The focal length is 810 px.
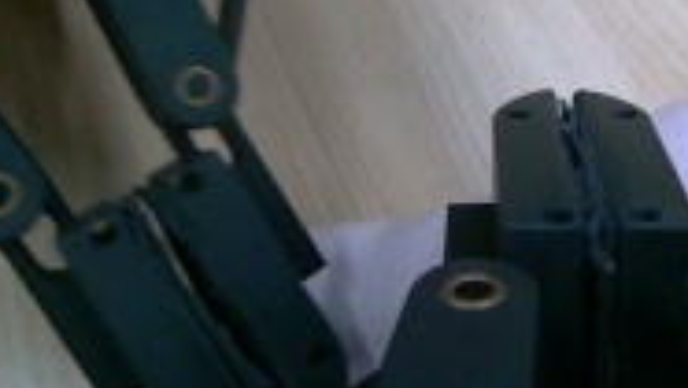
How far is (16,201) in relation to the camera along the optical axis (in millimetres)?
100

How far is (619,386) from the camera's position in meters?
0.074

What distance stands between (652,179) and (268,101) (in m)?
0.103

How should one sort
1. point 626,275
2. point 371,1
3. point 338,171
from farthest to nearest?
point 371,1
point 338,171
point 626,275

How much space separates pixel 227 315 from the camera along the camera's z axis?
0.107 meters

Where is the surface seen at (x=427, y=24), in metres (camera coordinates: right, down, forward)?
(0.018, -0.038, 0.175)

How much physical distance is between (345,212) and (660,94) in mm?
71

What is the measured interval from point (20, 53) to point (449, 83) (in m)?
0.089

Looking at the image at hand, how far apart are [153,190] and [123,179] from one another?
0.195ft

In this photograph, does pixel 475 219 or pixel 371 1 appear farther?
pixel 371 1

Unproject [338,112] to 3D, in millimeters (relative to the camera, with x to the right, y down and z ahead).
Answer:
(-1, -17, 165)

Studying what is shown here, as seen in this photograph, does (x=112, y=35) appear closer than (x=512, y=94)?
Yes

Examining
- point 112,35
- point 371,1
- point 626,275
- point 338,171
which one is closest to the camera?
point 626,275

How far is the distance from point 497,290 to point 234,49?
0.184ft

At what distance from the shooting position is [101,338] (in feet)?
0.349

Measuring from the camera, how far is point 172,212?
104 millimetres

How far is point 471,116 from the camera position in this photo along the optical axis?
163 mm

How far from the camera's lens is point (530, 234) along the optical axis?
73 mm

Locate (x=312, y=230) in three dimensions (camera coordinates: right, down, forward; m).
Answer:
(-0.005, 0.006, 0.143)

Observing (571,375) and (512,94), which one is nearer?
(571,375)

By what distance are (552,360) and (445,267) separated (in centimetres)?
1.5

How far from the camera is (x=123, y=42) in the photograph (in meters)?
0.103

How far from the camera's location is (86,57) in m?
0.177
